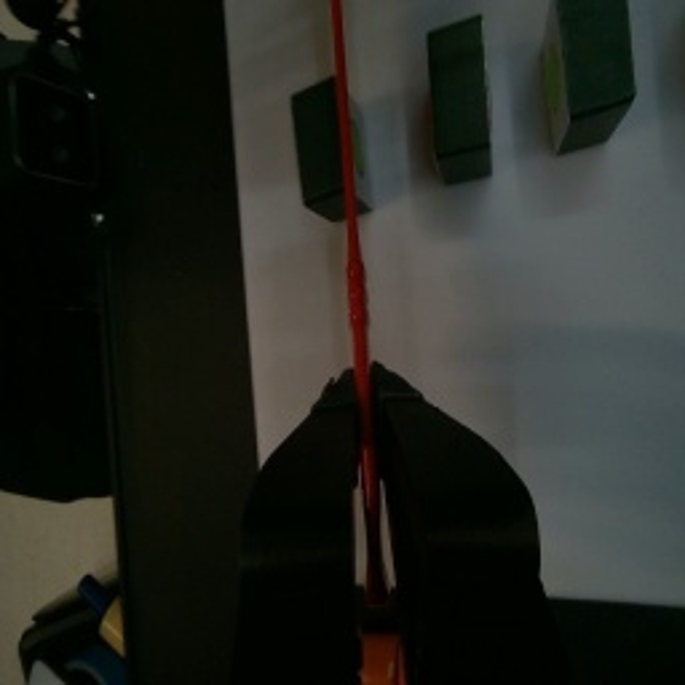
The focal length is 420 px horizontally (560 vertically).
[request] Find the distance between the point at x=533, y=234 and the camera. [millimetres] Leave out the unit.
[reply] 175
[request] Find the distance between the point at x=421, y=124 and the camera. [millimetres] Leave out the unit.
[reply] 189
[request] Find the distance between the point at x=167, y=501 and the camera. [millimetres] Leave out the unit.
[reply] 251
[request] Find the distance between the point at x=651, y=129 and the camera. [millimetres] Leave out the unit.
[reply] 159
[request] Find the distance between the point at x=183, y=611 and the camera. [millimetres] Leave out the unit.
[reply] 251
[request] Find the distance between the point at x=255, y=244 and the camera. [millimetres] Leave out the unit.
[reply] 221
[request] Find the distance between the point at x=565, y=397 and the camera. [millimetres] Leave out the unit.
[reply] 174
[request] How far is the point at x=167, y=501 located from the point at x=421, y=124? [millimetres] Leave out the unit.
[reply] 213
